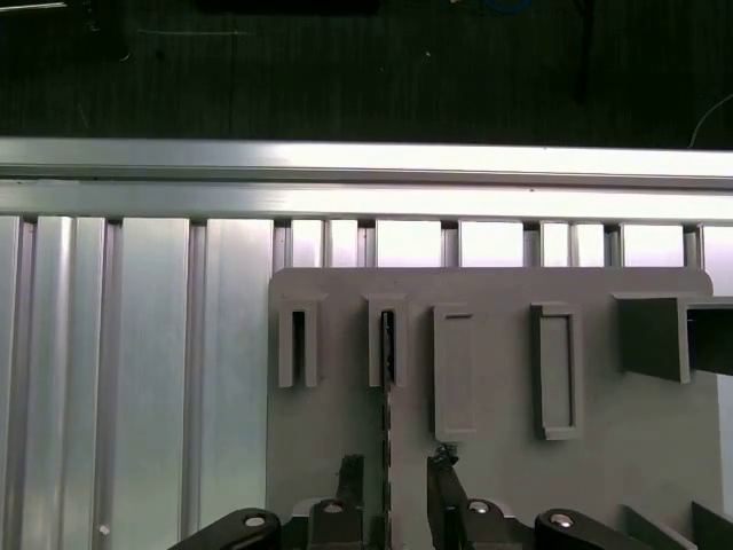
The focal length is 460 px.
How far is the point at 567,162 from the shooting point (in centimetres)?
21.9

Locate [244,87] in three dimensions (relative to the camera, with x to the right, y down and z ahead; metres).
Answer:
(-0.277, -0.446, 1.040)

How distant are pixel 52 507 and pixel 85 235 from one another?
4.92 inches

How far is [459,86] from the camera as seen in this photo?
1.064 metres

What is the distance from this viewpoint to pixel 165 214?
0.213 meters

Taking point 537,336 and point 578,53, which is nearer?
point 537,336

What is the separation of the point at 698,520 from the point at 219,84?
1.118m

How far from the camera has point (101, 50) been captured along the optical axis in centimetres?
103.4

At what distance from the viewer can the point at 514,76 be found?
1072 mm

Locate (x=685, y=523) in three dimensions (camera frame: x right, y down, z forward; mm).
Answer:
(146, 110, 204)

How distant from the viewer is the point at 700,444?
20.7 centimetres

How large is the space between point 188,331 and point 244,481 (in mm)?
74

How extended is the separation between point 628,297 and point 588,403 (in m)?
0.052

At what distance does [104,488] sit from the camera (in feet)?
0.676

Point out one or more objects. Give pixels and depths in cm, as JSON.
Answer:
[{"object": "grey holder plate", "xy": [493, 460], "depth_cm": 20.4}]

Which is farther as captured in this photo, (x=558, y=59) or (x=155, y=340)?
(x=558, y=59)

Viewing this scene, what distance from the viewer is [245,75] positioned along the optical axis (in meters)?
1.041
